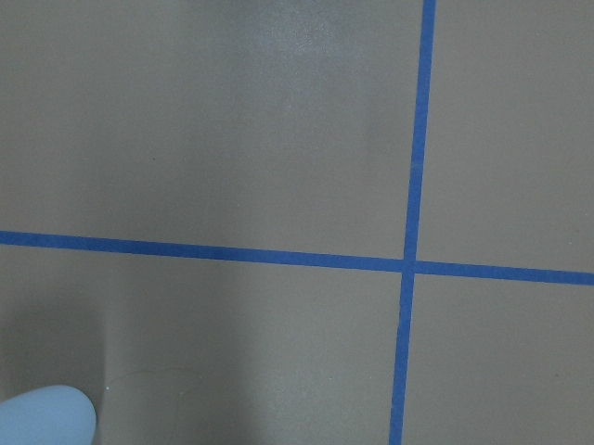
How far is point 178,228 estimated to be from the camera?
0.323m

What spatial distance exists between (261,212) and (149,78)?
0.130 m

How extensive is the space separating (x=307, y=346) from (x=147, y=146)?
0.195m

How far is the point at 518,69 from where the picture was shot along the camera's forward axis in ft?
1.105

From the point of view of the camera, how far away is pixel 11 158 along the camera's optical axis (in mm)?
315

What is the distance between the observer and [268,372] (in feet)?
1.076

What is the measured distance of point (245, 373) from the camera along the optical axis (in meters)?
0.327

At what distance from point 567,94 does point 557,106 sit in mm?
13

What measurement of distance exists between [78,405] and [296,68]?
0.960 feet

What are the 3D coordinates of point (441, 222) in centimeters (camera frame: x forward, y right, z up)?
(33.5, 11.3, -0.2)

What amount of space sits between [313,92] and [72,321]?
0.250 m

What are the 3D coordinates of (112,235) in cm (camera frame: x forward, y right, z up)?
(32.0, -13.8, -1.1)

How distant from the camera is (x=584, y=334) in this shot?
1.125ft

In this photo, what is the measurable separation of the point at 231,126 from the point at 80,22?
0.443 ft

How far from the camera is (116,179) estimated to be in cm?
32.0

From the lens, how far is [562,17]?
0.338 m

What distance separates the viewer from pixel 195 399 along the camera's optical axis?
32.5 centimetres

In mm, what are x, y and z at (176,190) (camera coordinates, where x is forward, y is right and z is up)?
(322, -91, 23)
